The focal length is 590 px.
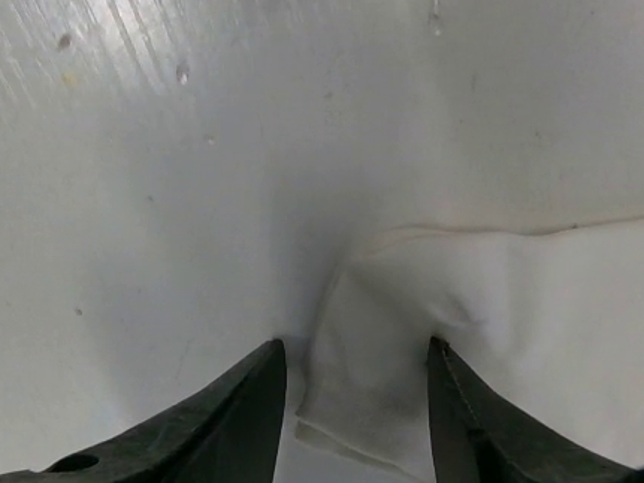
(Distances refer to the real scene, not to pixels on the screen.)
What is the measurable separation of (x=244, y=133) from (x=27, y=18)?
0.048 m

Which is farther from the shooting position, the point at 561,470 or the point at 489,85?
the point at 489,85

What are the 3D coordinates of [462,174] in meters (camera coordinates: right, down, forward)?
(0.033, -0.015, 0.135)

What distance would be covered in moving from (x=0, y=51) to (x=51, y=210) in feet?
0.111

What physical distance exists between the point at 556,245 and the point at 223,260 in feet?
0.264

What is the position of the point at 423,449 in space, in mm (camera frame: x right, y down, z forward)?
(29, 58, 160)

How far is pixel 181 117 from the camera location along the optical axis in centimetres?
13.2

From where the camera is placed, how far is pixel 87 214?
14.0 centimetres

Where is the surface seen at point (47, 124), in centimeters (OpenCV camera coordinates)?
(-5.9, -2.5, 13.4)

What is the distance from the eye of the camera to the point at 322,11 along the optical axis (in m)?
0.125

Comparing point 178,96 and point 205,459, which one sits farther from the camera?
point 178,96

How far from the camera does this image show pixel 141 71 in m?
0.130

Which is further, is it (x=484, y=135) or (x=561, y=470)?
(x=484, y=135)

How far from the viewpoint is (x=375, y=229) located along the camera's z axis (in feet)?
0.457

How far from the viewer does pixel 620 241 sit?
13.8 cm

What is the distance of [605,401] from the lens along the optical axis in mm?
154

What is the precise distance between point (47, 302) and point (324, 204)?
0.072 m

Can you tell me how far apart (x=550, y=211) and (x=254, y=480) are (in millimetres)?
90

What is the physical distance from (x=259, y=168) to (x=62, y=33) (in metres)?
0.047

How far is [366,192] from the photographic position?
136mm

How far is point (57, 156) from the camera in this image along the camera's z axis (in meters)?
0.136
